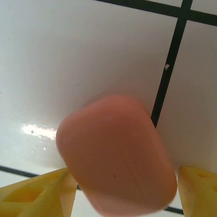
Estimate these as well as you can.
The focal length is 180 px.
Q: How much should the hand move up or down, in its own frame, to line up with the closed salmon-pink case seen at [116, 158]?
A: Up by 2.2 centimeters.
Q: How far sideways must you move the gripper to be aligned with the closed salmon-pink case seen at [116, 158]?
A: Left by 0.5 centimeters.
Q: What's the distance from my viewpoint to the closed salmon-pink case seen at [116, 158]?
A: ~7.4 centimeters.
